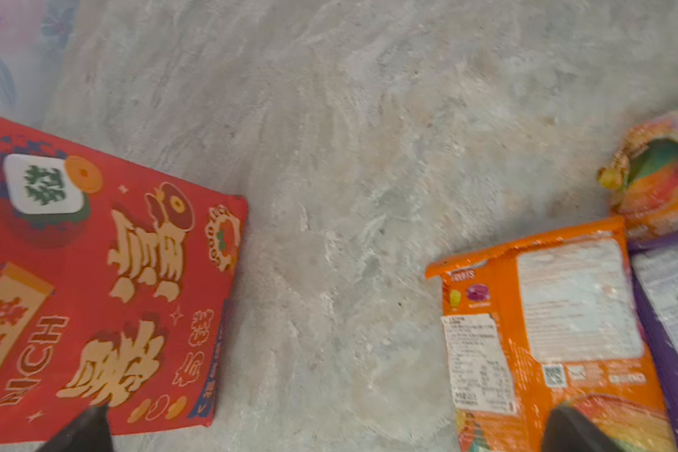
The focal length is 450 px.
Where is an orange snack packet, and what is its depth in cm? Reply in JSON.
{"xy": [546, 343], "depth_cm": 26.9}
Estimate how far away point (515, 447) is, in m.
0.283
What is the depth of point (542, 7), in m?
0.368
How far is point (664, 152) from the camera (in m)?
0.276
